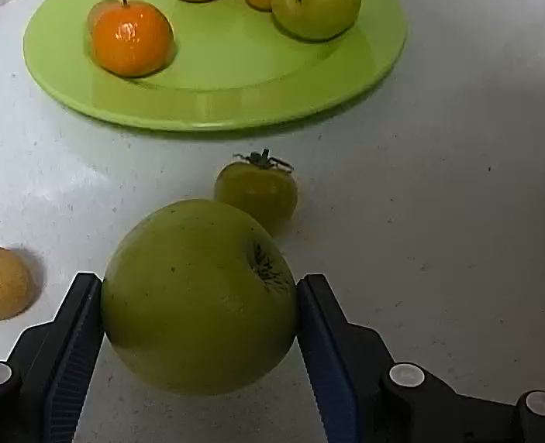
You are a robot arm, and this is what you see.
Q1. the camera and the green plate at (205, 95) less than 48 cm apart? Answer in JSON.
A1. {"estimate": true}

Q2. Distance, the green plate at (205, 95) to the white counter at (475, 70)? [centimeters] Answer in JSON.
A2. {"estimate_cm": 15.9}

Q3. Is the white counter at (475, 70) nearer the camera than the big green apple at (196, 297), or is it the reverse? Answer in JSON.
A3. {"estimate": "big green apple"}

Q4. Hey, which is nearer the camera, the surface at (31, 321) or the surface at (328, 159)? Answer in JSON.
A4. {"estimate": "surface at (31, 321)"}

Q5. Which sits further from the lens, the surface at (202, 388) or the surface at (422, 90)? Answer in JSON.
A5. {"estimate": "surface at (422, 90)"}

